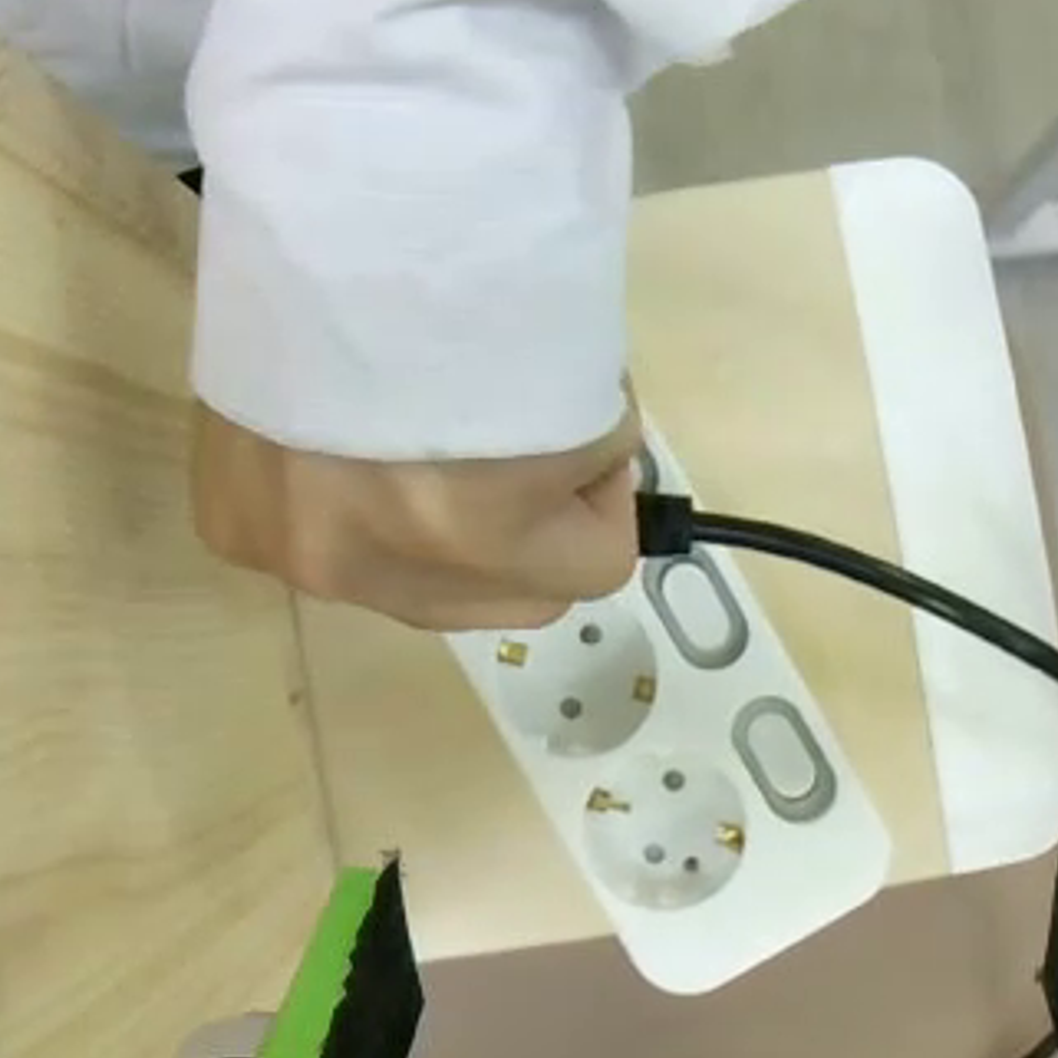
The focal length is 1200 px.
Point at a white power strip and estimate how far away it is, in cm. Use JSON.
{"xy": [674, 743], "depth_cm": 28.2}
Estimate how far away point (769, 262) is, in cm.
33.1
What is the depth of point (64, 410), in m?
0.193
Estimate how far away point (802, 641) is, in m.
0.325
